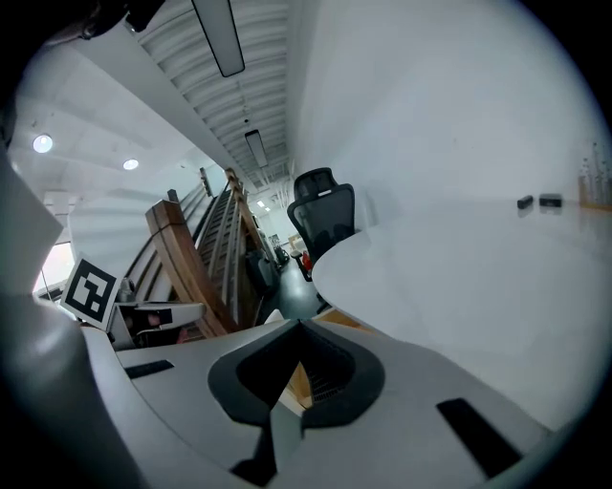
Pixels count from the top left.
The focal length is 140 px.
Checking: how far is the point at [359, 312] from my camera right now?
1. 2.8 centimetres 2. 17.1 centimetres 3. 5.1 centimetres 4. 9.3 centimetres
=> 2
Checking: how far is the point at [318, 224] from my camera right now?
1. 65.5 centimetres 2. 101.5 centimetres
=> 2
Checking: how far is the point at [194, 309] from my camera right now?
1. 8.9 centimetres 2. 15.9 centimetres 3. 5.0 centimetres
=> 2
